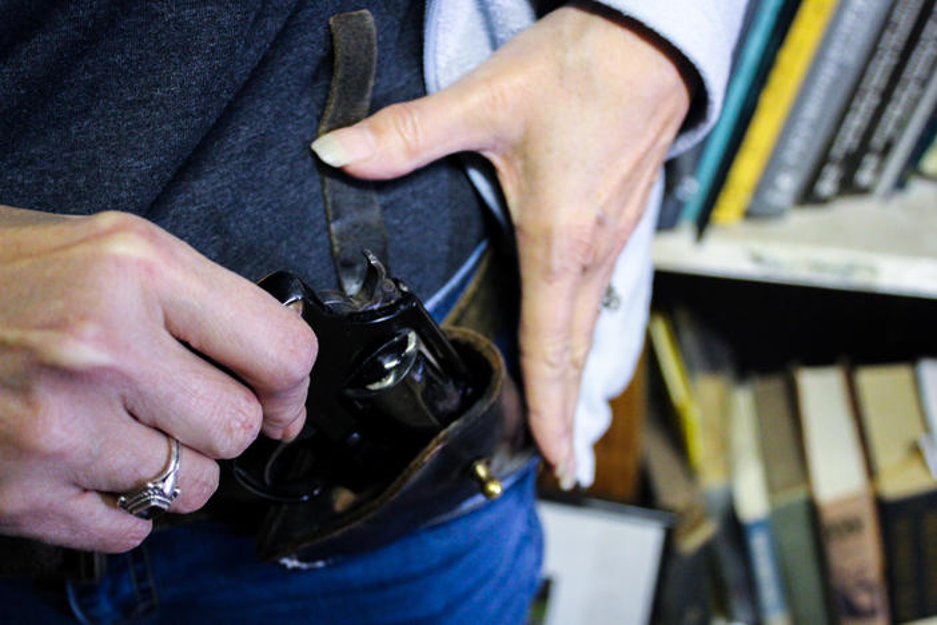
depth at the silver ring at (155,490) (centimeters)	34
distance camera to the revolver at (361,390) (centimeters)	39
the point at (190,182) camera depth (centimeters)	38
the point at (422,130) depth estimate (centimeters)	40
